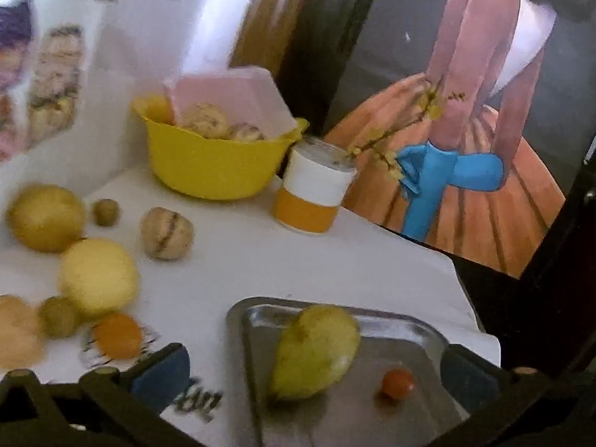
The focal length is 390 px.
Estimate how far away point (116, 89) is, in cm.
36.6
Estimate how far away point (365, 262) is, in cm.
47.9
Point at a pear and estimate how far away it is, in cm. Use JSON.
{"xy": [316, 353], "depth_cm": 23.6}
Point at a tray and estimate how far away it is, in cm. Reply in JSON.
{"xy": [365, 420], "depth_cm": 25.9}
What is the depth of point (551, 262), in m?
0.88
